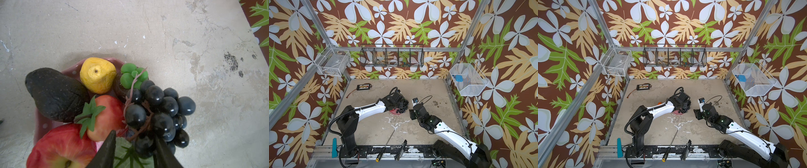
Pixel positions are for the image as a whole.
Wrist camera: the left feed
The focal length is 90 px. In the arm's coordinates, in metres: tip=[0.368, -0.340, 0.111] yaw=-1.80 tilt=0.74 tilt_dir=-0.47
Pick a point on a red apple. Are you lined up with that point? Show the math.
Red apple: at (61, 146)
Spot straight below the gripper: (133, 137)
Gap right in the picture ≈ -0.072 m
Gap up in the picture ≈ -0.009 m
Picture right, in the arm's axes = (cos(yaw), sin(yaw)) = (cos(-1.80), sin(-1.80)) = (-0.227, -0.974)
Picture up, in the arm's axes = (-sin(yaw), cos(yaw)) = (0.974, -0.227)
Move = gap right × picture right + gap up × picture up = -0.072 × (-0.227, -0.974) + (-0.009) × (0.974, -0.227) = (0.008, 0.072) m
Goal = tip + move = (0.368, -0.340) + (0.008, 0.072) = (0.376, -0.268) m
Distance to move = √(0.008² + 0.072²) = 0.072 m
Lined up (within 0.02 m)? 0.072 ≥ 0.02, so no
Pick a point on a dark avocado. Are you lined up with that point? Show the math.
Dark avocado: at (57, 94)
Spot straight below the gripper: (133, 137)
Gap right in the picture ≈ -0.088 m
Gap up in the picture ≈ 0.042 m
Picture right, in the arm's axes = (cos(yaw), sin(yaw)) = (cos(-1.80), sin(-1.80)) = (-0.227, -0.974)
Picture up, in the arm's axes = (-sin(yaw), cos(yaw)) = (0.974, -0.227)
Move = gap right × picture right + gap up × picture up = -0.088 × (-0.227, -0.974) + 0.042 × (0.974, -0.227) = (0.061, 0.076) m
Goal = tip + move = (0.368, -0.340) + (0.061, 0.076) = (0.429, -0.264) m
Distance to move = √(0.061² + 0.076²) = 0.097 m
Lined up (within 0.02 m)? 0.097 ≥ 0.02, so no
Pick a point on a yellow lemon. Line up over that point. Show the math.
Yellow lemon: at (97, 75)
Spot straight below the gripper: (133, 137)
Gap right in the picture ≈ -0.043 m
Gap up in the picture ≈ 0.067 m
Picture right, in the arm's axes = (cos(yaw), sin(yaw)) = (cos(-1.80), sin(-1.80)) = (-0.227, -0.974)
Picture up, in the arm's axes = (-sin(yaw), cos(yaw)) = (0.974, -0.227)
Move = gap right × picture right + gap up × picture up = -0.043 × (-0.227, -0.974) + 0.067 × (0.974, -0.227) = (0.075, 0.027) m
Goal = tip + move = (0.368, -0.340) + (0.075, 0.027) = (0.443, -0.313) m
Distance to move = √(0.075² + 0.027²) = 0.080 m
Already lined up (within 0.02 m)? 0.080 ≥ 0.02, so no
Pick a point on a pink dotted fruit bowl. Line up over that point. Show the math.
Pink dotted fruit bowl: at (42, 126)
Spot straight below the gripper: (133, 137)
Gap right in the picture ≈ -0.123 m
Gap up in the picture ≈ 0.003 m
Picture right, in the arm's axes = (cos(yaw), sin(yaw)) = (cos(-1.80), sin(-1.80)) = (-0.227, -0.974)
Picture up, in the arm's axes = (-sin(yaw), cos(yaw)) = (0.974, -0.227)
Move = gap right × picture right + gap up × picture up = -0.123 × (-0.227, -0.974) + 0.003 × (0.974, -0.227) = (0.031, 0.119) m
Goal = tip + move = (0.368, -0.340) + (0.031, 0.119) = (0.399, -0.221) m
Distance to move = √(0.031² + 0.119²) = 0.123 m
Already lined up (within 0.02 m)? 0.123 ≥ 0.02, so no
